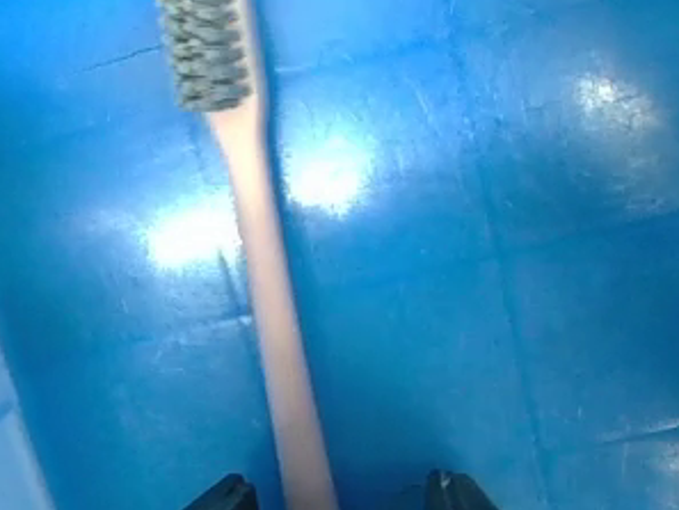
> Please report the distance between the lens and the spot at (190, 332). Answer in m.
0.146
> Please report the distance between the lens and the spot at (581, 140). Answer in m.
0.135
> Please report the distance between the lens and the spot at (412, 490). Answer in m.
0.146
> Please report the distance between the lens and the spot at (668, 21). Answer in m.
0.132
